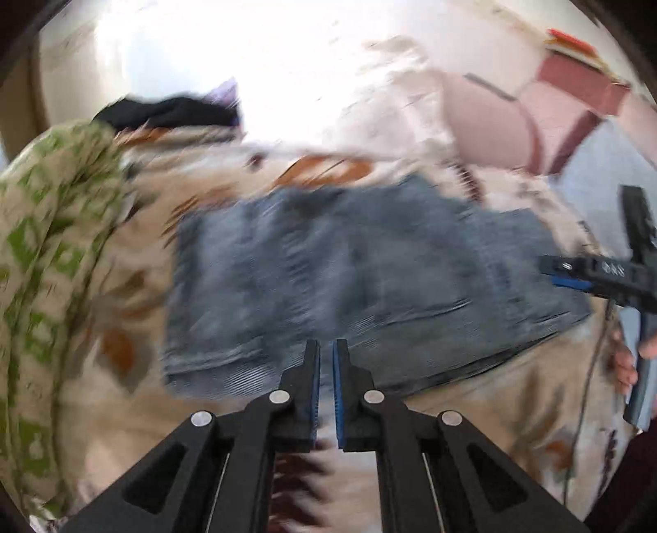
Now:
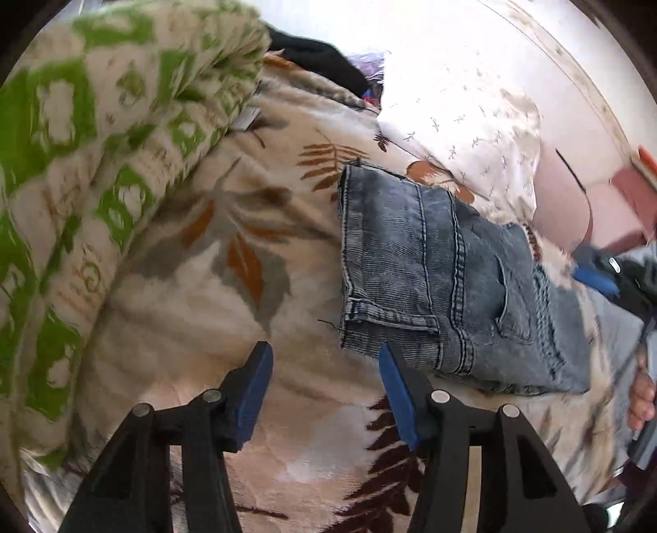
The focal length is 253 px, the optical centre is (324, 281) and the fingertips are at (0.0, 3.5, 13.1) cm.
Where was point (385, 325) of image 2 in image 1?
[192, 370]
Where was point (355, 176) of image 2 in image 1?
[184, 229]
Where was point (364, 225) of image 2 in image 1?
[188, 275]
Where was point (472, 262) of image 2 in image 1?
[315, 258]
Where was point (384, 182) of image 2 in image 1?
[209, 221]
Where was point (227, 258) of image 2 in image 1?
[103, 348]
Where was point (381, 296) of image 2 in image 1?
[194, 342]
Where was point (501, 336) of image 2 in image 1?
[381, 327]
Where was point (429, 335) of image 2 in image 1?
[248, 362]
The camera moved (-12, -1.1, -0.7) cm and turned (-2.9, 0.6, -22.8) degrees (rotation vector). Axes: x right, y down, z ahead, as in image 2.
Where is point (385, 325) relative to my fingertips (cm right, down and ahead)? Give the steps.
Match in image 1: (192, 370)
Lens distortion: too large to triangulate
Depth: about 13.1 cm
Right of the camera: about 3.3 cm
Down from the camera: about 2.4 cm
From the fingertips = (right, down, depth) - fingertips = (3.3, 2.4, 13.1) - (0.0, 3.5, 13.1) = (3.3, -1.1, 0.0) cm
If I closed now, would that point be between the fingertips? maybe
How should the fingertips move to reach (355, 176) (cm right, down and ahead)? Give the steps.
Match in image 1: (184, 229)
Lens distortion: too large to triangulate
Depth: about 19.2 cm
Right of the camera: about 2.6 cm
Down from the camera: about -8.6 cm
From the fingertips = (right, down, depth) - fingertips = (2.6, -8.6, 19.2) - (0.0, 3.5, 13.1) = (2.6, -12.1, 6.1) cm
If I closed now, would that point be between the fingertips? no
